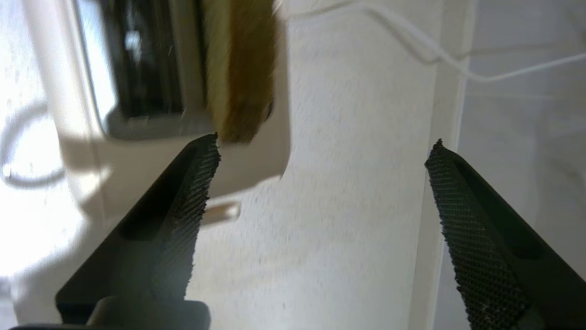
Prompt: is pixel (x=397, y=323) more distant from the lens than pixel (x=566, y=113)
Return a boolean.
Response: true

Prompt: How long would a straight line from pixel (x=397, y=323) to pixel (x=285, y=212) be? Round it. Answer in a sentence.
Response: It's about 16 inches.

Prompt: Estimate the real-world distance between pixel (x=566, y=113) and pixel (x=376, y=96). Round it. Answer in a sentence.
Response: I'd say 10 inches.

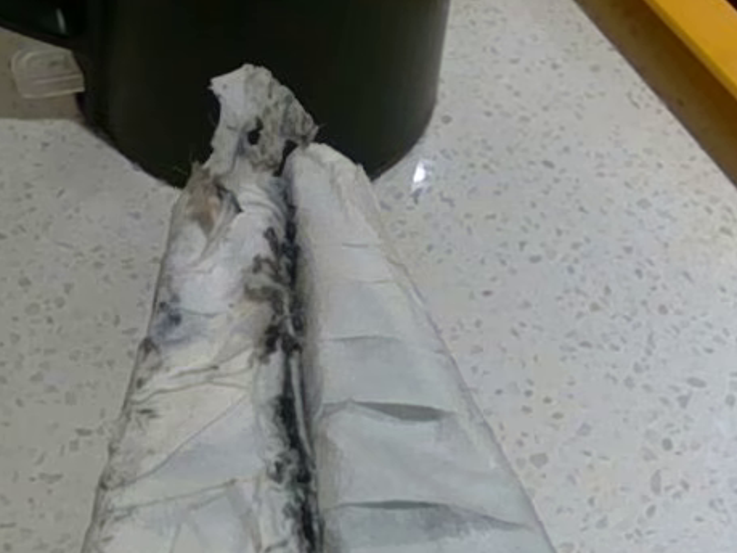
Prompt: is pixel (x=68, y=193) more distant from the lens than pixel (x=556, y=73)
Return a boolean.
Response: false

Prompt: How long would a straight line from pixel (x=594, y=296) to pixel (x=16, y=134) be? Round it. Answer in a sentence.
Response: It's about 8 inches.

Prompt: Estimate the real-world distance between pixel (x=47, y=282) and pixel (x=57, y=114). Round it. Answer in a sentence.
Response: I'd say 3 inches.

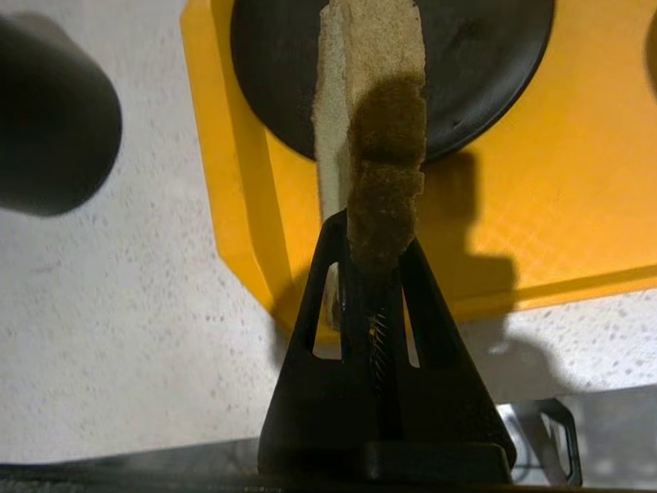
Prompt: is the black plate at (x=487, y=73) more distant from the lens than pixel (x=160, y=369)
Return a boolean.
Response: false

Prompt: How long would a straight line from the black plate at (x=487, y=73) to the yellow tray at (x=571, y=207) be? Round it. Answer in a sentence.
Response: It's about 3 inches.

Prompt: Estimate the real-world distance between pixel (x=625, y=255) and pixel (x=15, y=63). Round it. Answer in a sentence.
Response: I'd say 15 inches.

